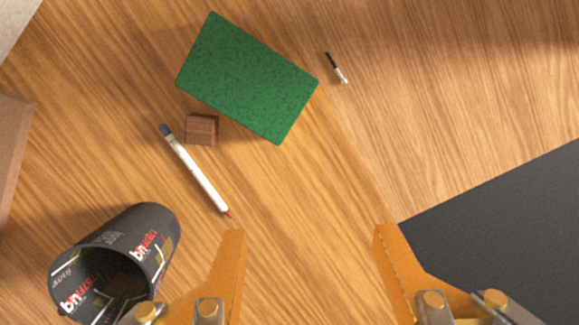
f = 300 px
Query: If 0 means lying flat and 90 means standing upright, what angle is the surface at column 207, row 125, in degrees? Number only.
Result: 1
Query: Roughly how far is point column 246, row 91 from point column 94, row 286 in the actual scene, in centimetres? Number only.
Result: 20.3
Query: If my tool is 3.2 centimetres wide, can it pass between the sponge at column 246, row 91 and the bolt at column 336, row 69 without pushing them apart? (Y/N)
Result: N
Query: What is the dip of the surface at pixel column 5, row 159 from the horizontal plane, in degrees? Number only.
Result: 0
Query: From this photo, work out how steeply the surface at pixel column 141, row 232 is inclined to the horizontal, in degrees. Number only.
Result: 86
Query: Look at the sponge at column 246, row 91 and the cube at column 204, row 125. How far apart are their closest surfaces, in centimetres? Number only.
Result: 0.9
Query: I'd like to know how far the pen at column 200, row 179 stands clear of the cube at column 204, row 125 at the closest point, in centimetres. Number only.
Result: 1.1
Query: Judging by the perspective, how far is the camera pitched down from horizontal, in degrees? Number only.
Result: 74
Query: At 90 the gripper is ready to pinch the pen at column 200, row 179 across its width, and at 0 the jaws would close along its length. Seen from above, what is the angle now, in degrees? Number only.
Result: 60
